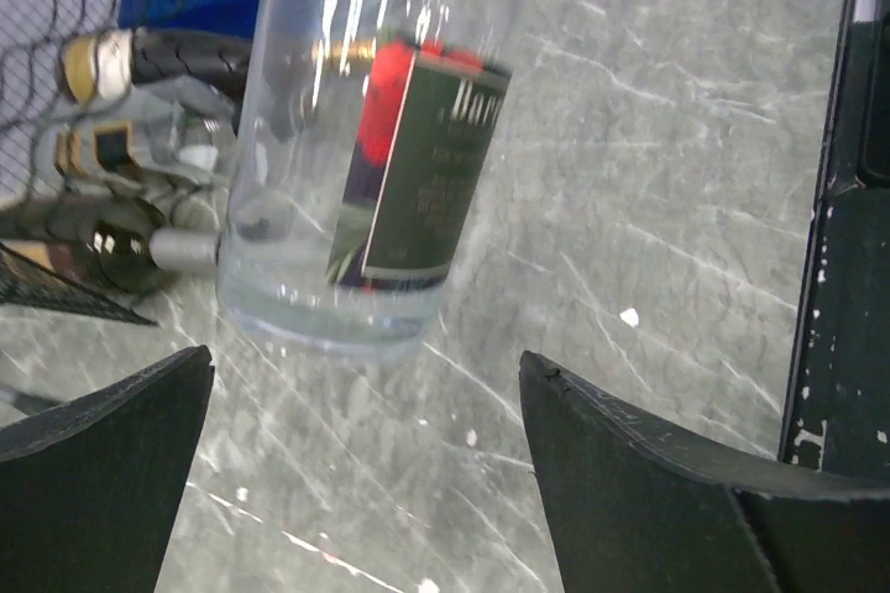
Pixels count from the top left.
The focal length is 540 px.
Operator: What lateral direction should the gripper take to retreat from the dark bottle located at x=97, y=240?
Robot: right
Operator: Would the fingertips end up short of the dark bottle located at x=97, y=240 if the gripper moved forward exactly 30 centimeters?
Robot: no
